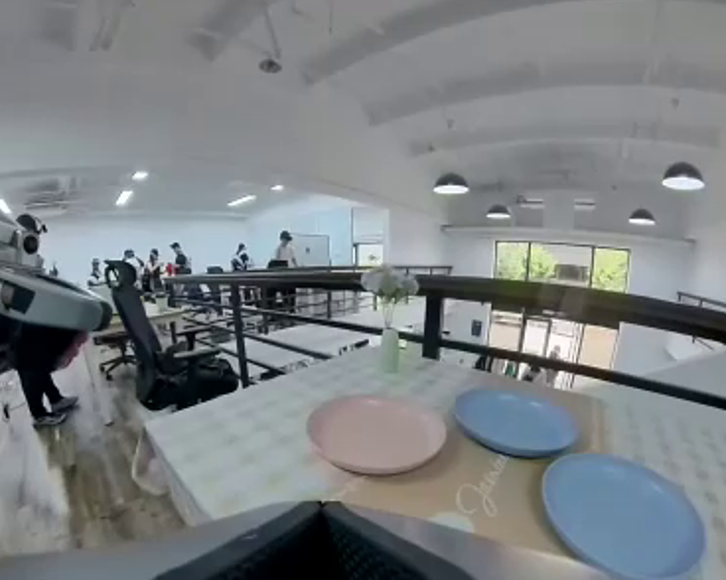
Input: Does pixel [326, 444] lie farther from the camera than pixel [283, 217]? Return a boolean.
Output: False
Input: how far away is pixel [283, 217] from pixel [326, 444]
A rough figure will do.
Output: About 5.7 m.
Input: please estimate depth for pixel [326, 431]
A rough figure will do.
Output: About 0.5 m.
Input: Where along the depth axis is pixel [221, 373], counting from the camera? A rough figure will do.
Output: About 1.5 m.
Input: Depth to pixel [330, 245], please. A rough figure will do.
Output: About 5.9 m.
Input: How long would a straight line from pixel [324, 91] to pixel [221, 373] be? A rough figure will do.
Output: About 4.2 m.
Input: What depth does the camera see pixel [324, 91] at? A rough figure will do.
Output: About 4.1 m.
